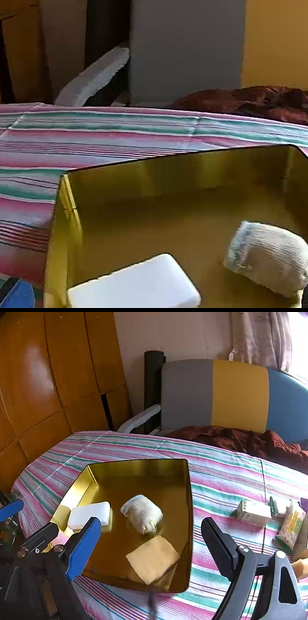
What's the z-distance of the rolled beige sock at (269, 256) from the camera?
about 24.2 cm
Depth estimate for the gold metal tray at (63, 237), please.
about 29.1 cm
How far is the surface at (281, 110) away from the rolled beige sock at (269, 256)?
about 55.7 cm
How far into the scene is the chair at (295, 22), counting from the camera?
about 90.5 cm
